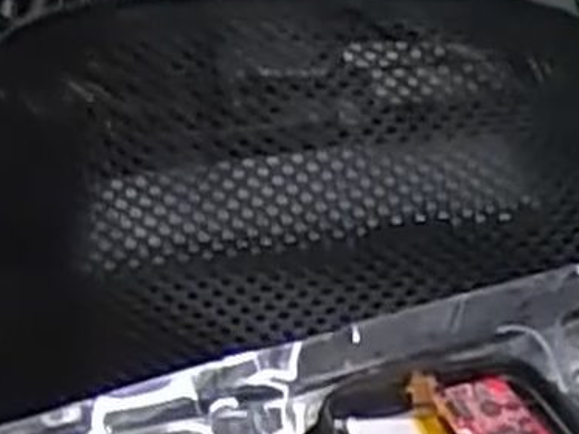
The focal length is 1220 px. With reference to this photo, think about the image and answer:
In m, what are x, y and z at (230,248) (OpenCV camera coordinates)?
(-0.015, 0.008, 0.316)

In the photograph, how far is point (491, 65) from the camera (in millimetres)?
329

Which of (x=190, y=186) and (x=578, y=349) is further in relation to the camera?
(x=190, y=186)

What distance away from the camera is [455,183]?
1.043 feet

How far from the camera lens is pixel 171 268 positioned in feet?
1.033

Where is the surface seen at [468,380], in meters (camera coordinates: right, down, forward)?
(0.033, 0.031, 0.225)

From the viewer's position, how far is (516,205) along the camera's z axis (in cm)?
32.0

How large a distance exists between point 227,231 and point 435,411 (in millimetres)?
109

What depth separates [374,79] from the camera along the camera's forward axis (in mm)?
317

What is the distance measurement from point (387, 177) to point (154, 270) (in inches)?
2.53

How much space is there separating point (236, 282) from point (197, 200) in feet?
0.077

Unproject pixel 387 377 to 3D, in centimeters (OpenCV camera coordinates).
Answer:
(1.8, 3.0, 22.4)

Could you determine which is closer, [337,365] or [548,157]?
[337,365]

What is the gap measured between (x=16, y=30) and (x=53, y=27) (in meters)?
0.019

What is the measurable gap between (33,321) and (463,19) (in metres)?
0.140

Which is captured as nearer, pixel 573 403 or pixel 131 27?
pixel 573 403

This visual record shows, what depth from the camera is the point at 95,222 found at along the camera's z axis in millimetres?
316

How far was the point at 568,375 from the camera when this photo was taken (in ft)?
0.736

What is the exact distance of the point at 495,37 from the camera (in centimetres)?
32.9

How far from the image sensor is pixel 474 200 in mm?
319

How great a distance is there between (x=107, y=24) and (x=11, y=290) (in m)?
0.078
